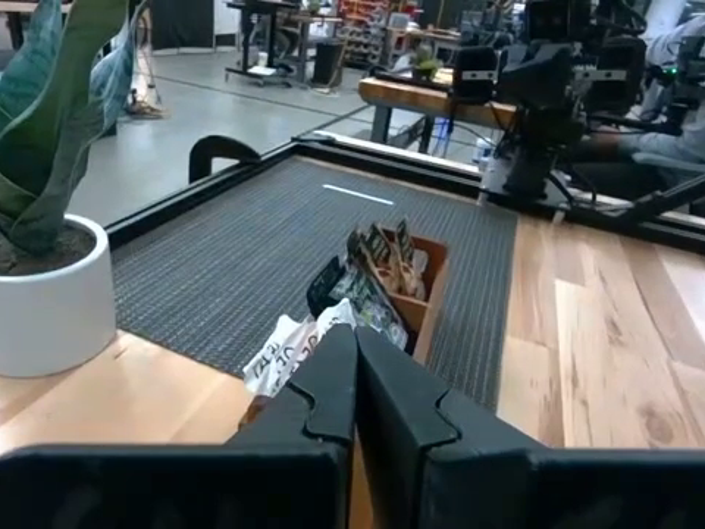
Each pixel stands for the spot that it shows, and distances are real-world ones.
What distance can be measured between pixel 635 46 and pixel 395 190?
0.29m

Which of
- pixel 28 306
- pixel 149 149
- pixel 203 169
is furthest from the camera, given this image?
pixel 149 149

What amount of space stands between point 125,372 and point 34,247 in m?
0.10

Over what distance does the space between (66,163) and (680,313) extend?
1.725ft

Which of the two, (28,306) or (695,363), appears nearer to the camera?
(28,306)

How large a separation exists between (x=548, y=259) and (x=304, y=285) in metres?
0.28

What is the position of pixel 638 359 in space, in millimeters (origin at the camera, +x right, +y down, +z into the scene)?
(227, 76, 393)

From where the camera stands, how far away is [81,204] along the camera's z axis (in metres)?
2.09

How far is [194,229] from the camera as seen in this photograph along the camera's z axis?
473mm

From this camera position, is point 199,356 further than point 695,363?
No

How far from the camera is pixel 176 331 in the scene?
339mm

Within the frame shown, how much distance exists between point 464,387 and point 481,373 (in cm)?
2.2

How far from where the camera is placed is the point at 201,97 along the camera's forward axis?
4.00 meters

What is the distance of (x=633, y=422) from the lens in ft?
1.08

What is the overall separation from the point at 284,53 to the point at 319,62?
0.45 metres

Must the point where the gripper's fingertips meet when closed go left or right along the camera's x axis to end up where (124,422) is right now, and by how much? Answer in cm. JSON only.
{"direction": "left", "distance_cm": 13.4}

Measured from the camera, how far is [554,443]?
0.996 ft

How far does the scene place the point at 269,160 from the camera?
0.69m

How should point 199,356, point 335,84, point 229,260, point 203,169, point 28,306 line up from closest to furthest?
point 28,306, point 199,356, point 229,260, point 203,169, point 335,84

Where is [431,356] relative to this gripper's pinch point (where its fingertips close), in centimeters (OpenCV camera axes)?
(5.5, 4.8, 24.7)

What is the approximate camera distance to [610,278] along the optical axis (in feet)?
1.68

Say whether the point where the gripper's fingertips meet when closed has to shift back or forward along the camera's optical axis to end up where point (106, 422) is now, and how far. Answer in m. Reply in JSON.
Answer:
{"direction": "forward", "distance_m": 0.152}

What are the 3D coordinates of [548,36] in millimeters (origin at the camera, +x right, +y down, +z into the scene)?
(205, -241, 516)

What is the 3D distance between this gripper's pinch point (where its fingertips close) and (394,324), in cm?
21.4

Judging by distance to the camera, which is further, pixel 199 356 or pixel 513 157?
pixel 513 157

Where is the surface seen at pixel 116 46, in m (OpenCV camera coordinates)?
(-0.141, -0.131, 0.274)

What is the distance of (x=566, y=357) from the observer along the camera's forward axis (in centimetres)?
38.1
